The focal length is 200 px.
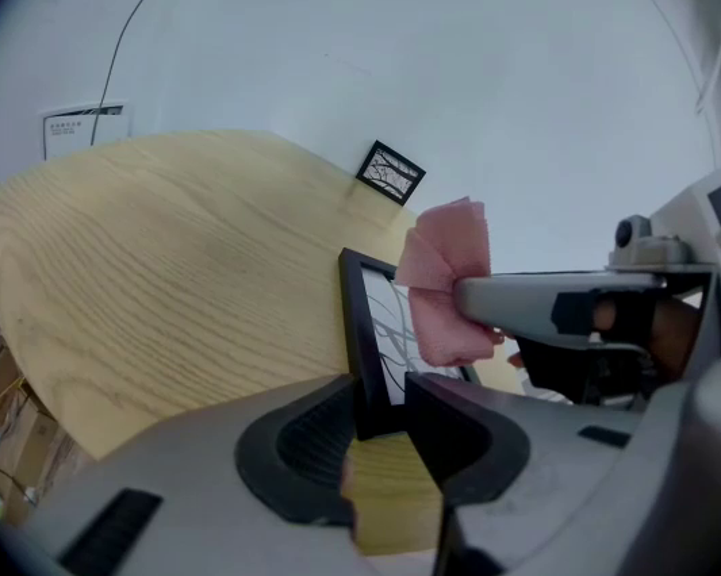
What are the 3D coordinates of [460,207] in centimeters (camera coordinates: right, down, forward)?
(6.0, -4.8, 10.9)

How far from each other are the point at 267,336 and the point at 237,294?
3.3cm

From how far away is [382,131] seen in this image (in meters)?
0.410

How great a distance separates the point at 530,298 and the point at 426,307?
60 millimetres

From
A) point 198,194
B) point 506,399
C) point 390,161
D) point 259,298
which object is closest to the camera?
point 506,399

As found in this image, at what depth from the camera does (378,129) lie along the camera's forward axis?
0.407 meters

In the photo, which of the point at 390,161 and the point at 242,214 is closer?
the point at 242,214

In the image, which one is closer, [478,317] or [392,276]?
[478,317]

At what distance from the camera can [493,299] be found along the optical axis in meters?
0.094

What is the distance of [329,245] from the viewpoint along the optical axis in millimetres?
205

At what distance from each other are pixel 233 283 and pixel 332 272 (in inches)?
3.18

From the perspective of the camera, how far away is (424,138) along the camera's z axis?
404 millimetres

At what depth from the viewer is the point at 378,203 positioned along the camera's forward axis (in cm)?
40.9

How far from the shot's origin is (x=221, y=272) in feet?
0.395

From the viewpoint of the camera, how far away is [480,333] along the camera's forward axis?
0.105 meters

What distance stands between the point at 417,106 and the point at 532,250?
551 millimetres

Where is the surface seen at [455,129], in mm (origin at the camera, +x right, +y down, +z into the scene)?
(224, -381, 376)

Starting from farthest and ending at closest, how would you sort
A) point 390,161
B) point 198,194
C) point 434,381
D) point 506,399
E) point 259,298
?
point 390,161 → point 198,194 → point 259,298 → point 434,381 → point 506,399

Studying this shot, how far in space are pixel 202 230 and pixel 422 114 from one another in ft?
1.672

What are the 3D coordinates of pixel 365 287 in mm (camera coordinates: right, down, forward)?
(5, -1, 173)

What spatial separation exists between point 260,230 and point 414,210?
17.79 inches

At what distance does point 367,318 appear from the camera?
0.145 meters

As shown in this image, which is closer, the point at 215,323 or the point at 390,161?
the point at 215,323
